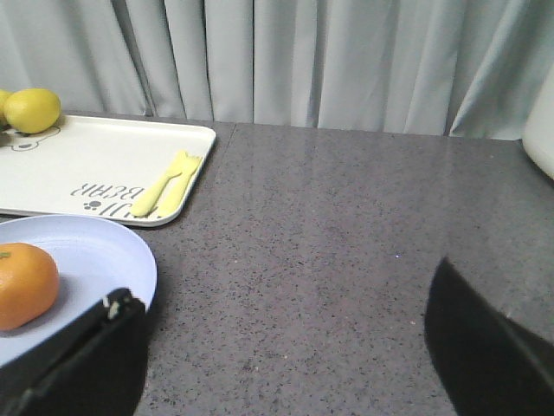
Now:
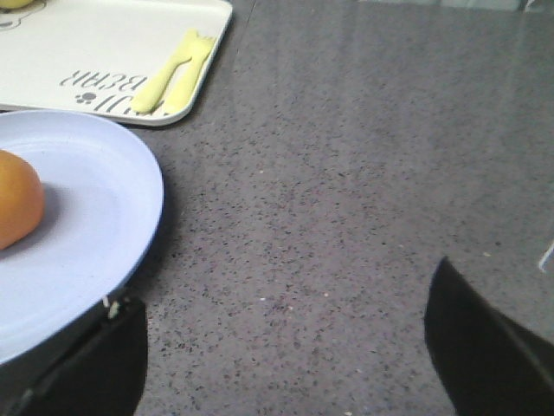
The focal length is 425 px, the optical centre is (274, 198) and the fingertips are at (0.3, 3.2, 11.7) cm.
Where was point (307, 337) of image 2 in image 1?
[269, 390]
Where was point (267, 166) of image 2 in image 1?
[240, 257]
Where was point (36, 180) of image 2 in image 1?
[55, 269]
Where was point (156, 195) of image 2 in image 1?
[150, 279]
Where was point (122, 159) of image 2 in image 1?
[122, 252]
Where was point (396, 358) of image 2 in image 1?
[340, 404]
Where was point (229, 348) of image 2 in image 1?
[206, 401]
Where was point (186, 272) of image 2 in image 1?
[172, 342]
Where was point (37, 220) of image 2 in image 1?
[51, 302]
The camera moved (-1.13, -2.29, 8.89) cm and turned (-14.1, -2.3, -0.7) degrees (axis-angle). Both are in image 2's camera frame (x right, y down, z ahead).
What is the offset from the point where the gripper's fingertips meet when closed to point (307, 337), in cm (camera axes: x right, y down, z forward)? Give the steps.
Match in image 1: (269, 390)
Lens distortion: small
Corrected for the turn = (269, 390) rotated by (14.1, 2.3, 0.7) degrees = (284, 275)
Disparity in y = 275 - 337 = -62 px
Pixels from centre = 275 - 198 = 77 px
Depth = (focal length * move down - pixels from centre * move ahead) / disparity = (425 * (-2.29) - 77 * 8.89) / (-62) = (-973.25 - 684.53) / (-62) = -1657.78 / (-62) = 26.7 cm
Right of the camera = (x - centre x) * depth / focal length = (307 - 274) * 26.7 / 425 = 2.1 cm
Down from the camera = (y - centre y) * depth / focal length = (337 - 198) * 26.7 / 425 = 8.7 cm
Offset = (right, down, depth) - fingertips = (2.1, 8.7, 26.7) - (0.3, 3.2, 11.7) = (1.8, 5.5, 15.0) cm
Between the fingers? no
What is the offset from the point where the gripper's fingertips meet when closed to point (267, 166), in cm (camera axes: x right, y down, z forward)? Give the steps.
Match in image 1: (240, 257)
Lens distortion: small, but the shift is too small to rely on once the turn is undone
Depth ~ 36.4 cm
Right of the camera = (x - centre x) * depth / focal length = (267 - 274) * 36.4 / 425 = -0.6 cm
Down from the camera = (y - centre y) * depth / focal length = (166 - 198) * 36.4 / 425 = -2.7 cm
Offset = (right, down, depth) - fingertips = (-0.6, -2.7, 36.4) - (0.3, 3.2, 11.7) = (-0.9, -5.9, 24.7) cm
Between the fingers? no
